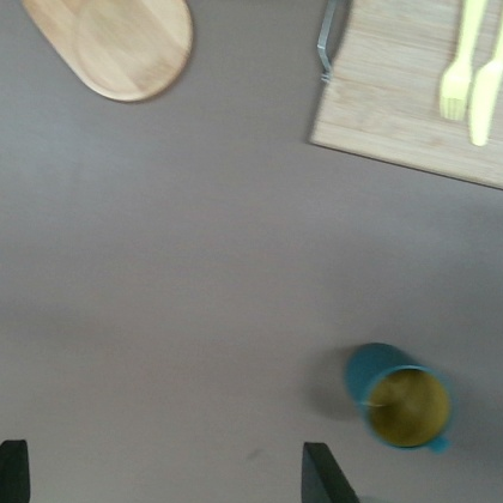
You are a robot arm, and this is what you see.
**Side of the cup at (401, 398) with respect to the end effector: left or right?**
I'd say right.

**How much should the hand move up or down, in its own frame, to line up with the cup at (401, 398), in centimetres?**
It's 7.9 cm down in the gripper's frame.

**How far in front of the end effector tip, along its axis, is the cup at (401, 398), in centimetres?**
Looks like 32.4 cm.

